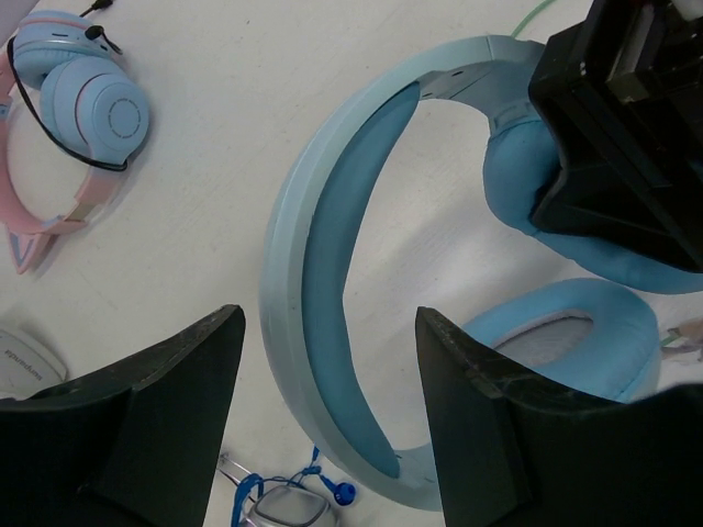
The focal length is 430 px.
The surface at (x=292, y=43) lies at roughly 0.381 m from the camera.
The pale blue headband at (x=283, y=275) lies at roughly 0.132 m from the camera.
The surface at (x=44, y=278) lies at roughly 0.437 m from the camera.
